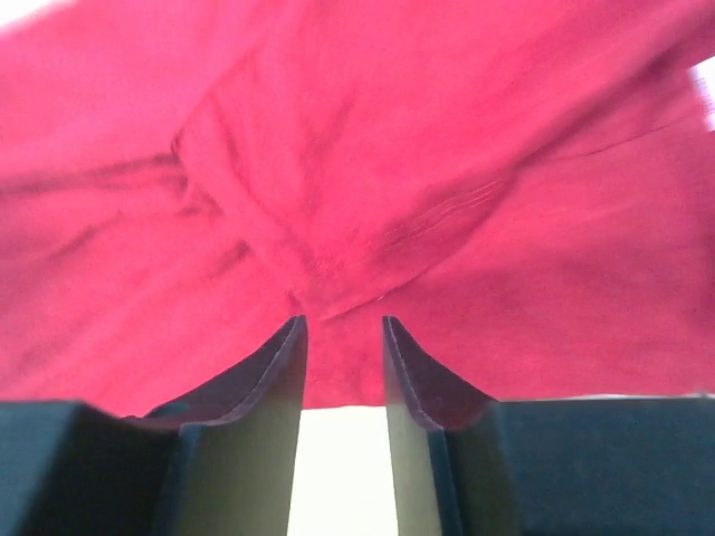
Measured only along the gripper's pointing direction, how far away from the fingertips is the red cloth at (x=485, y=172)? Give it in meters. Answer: 0.068 metres.
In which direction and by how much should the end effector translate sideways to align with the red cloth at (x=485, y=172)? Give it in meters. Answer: Right: 0.059 metres.
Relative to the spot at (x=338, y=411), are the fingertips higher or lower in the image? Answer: Higher.
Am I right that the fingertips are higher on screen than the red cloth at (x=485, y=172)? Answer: No.
